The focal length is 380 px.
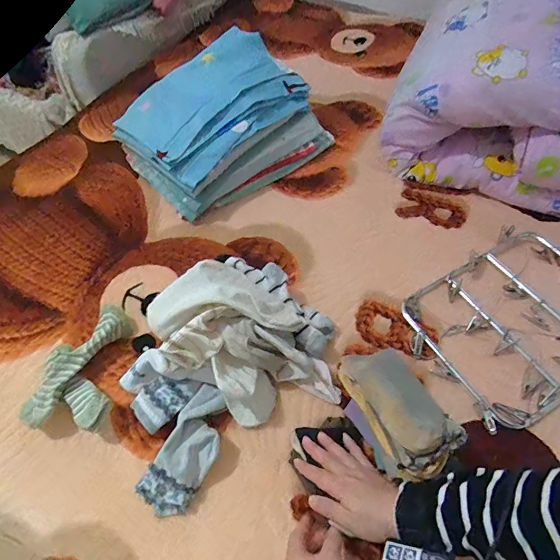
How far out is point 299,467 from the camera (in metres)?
0.51

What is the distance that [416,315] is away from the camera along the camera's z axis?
65.9cm

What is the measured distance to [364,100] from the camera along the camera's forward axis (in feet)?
3.65

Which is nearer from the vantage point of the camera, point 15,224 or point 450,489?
point 450,489

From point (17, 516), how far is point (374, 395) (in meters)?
0.49

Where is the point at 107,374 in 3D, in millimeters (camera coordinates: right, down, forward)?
(-276, 152, 607)

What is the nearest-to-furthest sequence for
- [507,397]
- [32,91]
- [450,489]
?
[450,489], [507,397], [32,91]

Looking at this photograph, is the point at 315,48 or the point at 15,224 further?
the point at 315,48

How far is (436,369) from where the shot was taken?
23.52 inches

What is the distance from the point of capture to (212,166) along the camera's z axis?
759mm

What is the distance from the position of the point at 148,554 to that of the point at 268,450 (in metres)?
0.18

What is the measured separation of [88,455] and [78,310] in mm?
261

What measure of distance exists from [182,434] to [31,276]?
1.527 feet

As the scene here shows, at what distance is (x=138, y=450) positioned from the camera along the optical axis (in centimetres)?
53.6

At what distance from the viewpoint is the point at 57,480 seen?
20.33 inches

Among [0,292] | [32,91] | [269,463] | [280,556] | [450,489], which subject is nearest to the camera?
[450,489]

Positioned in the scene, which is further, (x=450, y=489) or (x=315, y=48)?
(x=315, y=48)

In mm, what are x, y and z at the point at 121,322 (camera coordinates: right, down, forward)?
(-265, 71, 634)

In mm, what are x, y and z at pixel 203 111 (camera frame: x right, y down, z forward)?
(-151, -334, 752)

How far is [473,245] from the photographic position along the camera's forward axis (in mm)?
750

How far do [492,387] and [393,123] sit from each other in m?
0.56

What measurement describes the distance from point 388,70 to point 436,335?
0.91 m

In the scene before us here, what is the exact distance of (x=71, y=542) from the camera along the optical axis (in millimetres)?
476
